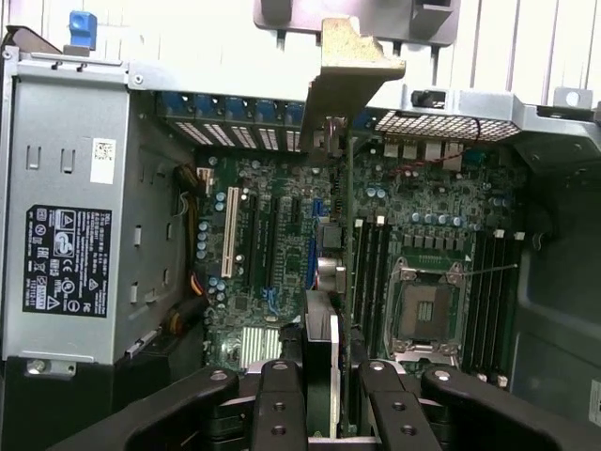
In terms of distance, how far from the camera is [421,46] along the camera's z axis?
0.377 meters

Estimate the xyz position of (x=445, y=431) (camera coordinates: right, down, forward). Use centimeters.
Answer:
(3.9, 5.4, 9.9)

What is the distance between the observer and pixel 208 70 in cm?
20.9

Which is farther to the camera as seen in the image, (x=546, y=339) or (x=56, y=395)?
(x=546, y=339)

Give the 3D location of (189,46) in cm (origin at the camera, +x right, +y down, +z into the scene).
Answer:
(-11.2, -18.6, 37.2)

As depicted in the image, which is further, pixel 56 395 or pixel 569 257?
pixel 569 257

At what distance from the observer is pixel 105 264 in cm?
21.6

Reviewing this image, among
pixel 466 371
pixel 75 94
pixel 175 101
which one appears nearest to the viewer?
pixel 75 94

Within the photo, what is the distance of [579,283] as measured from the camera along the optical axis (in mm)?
293

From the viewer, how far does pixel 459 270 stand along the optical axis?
0.364 metres

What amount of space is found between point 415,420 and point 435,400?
0.077ft

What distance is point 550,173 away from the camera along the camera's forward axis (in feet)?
1.016

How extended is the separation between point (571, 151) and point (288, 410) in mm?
279

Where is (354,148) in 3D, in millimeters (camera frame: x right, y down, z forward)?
(45, -67, 305)

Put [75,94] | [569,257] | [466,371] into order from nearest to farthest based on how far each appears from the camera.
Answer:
[75,94]
[569,257]
[466,371]

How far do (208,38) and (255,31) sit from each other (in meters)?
0.049

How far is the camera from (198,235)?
0.352 m

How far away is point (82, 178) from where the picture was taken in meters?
0.214

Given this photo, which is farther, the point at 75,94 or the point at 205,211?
the point at 205,211

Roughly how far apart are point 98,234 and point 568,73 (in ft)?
1.509

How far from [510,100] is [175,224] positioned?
0.262 meters

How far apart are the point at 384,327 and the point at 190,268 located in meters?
0.198

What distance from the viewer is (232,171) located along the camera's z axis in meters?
0.358
